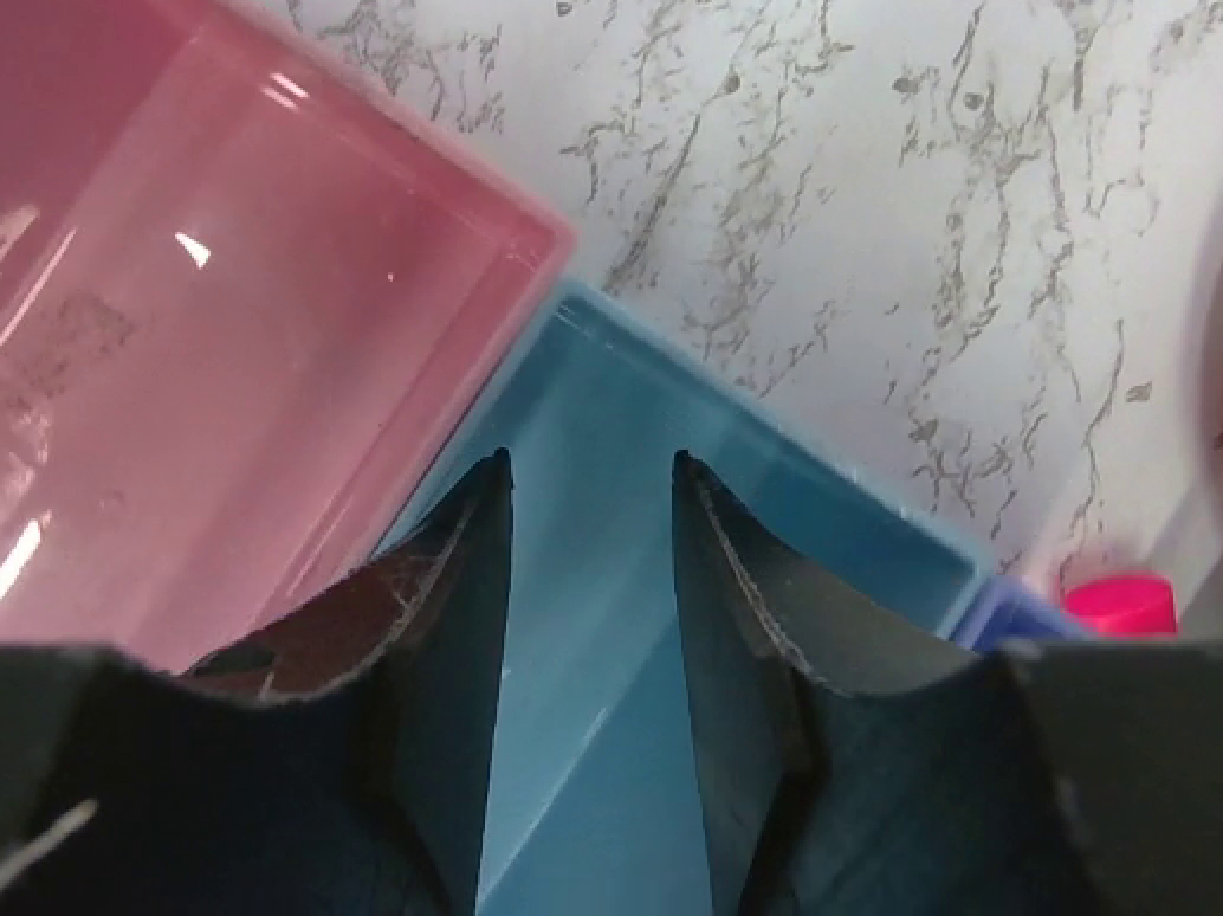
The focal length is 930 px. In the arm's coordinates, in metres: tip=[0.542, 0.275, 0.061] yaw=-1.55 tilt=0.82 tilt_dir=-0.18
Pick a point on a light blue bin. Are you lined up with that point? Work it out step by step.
Light blue bin: pixel (592, 405)
Going straight down, the gripper lands at: (551, 441)
Error right in the picture ~ 0.008 m
Error up in the picture ~ 0.007 m
Picture right, in the arm's axes = (cos(yaw), sin(yaw)) = (cos(-1.55), sin(-1.55)) = (0.021, -1.000)
Picture up, in the arm's axes = (-sin(yaw), cos(yaw)) = (1.000, 0.021)
Move = error right * picture right + error up * picture up = 0.008 * (0.021, -1.000) + 0.007 * (1.000, 0.021) = (0.007, -0.008) m
Goal = tip + move = (0.542, 0.275) + (0.007, -0.008) = (0.549, 0.267) m
Length of the move = sqrt(0.007**2 + (-0.008)**2) = 0.011 m
Lined up (within 0.02 m)? 0.011 < 0.02, so yes
